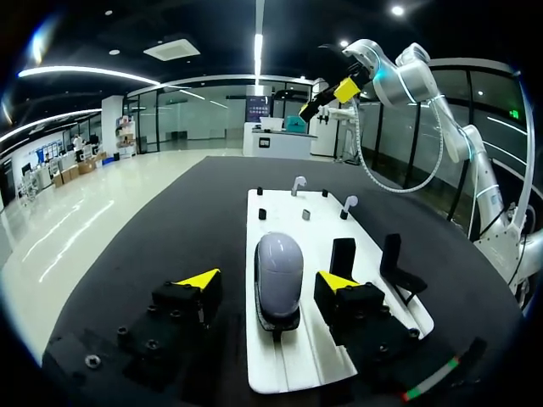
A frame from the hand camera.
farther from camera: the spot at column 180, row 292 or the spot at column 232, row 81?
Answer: The spot at column 232, row 81
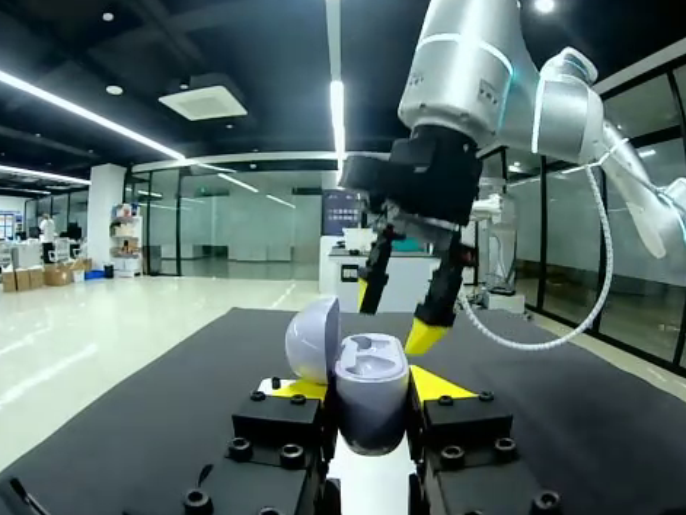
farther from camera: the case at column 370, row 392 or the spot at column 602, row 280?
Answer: The spot at column 602, row 280
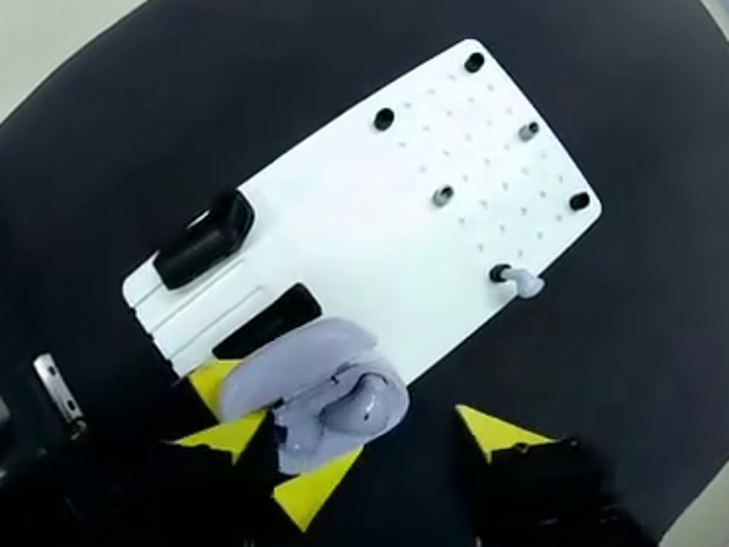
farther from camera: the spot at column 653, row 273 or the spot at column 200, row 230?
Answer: The spot at column 653, row 273
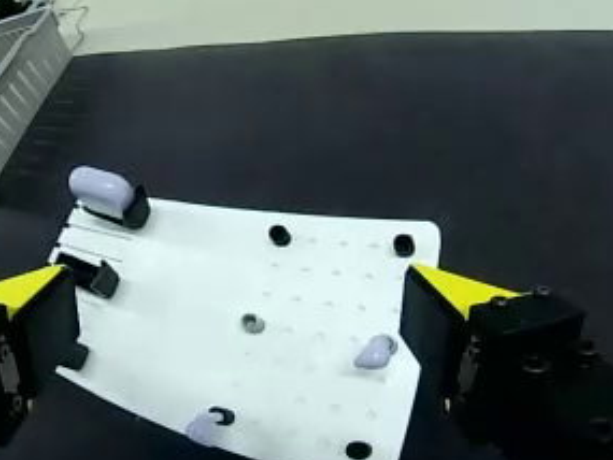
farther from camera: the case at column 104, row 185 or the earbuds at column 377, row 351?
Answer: The case
